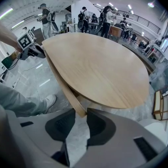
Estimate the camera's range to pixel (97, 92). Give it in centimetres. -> ~9 centimetres.
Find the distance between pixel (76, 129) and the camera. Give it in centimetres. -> ~37 centimetres.
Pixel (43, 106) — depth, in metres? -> ~0.33 metres.
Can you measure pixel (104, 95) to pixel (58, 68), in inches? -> ~5 inches.
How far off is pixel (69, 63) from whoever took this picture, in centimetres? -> ~12 centimetres.
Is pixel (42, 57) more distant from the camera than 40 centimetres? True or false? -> False.
